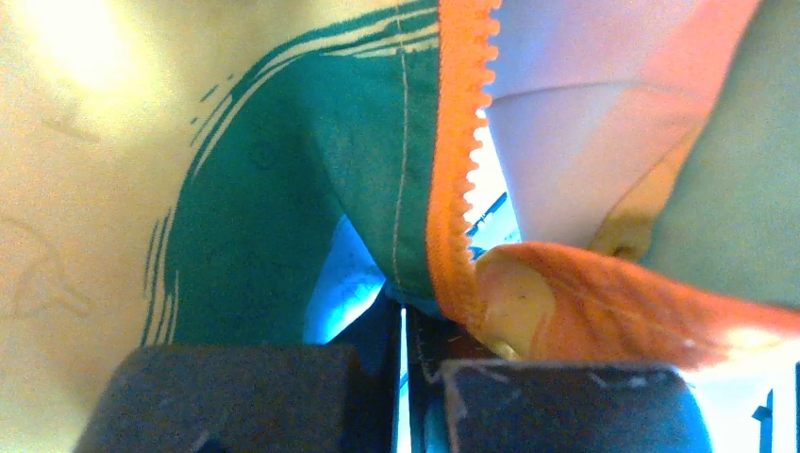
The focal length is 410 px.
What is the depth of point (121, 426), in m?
0.03
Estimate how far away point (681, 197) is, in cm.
8.3
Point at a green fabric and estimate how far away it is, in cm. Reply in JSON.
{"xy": [301, 164], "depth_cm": 9.0}
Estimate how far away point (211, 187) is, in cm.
7.9
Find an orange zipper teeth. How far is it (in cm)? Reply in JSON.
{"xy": [468, 25], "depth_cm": 7.1}
